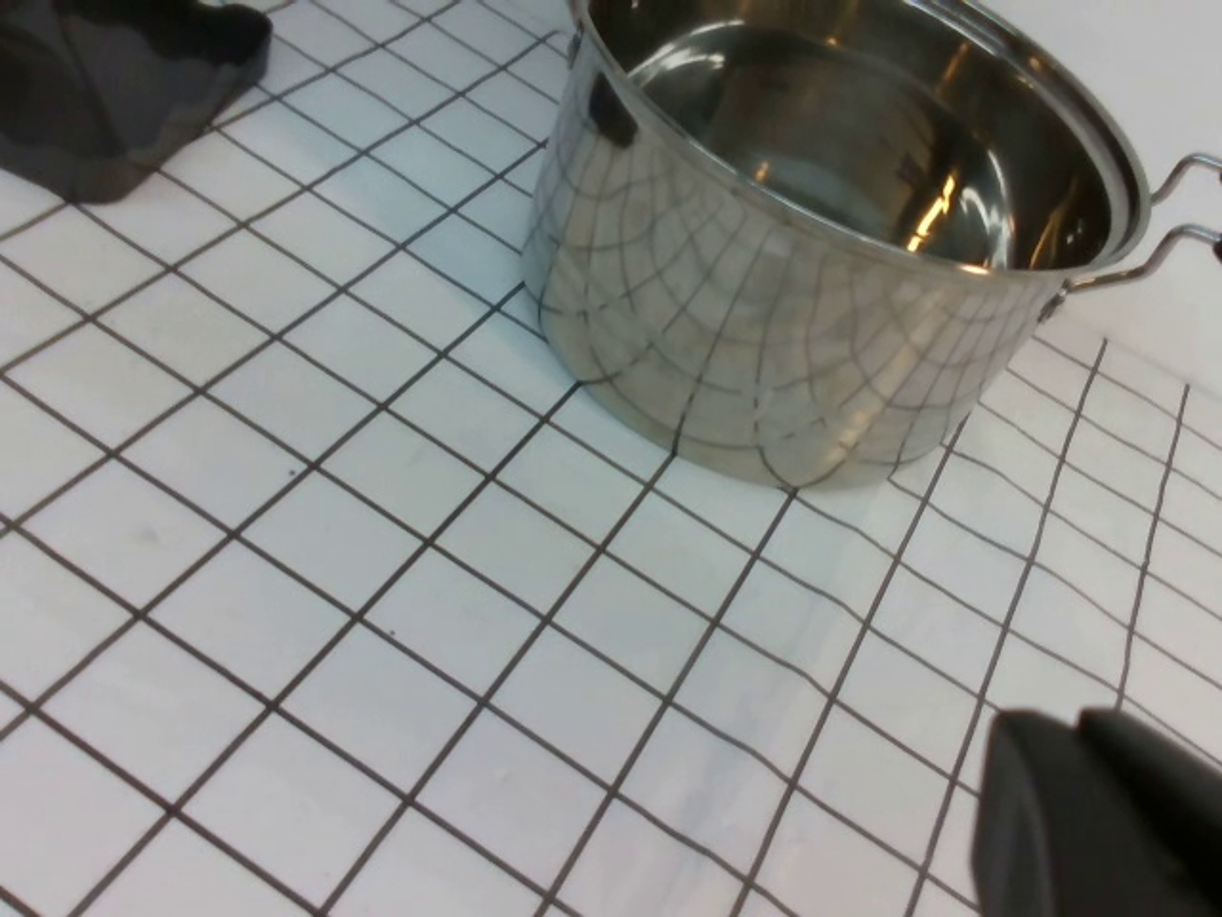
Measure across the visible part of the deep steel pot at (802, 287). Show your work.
Actual size ≈ 23.3 cm
Edge pixels: (524, 245), (1135, 245)
Apparent size = 1135 - 524 = 611 px
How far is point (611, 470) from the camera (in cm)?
44.8
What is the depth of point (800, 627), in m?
0.428
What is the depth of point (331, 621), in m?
0.370
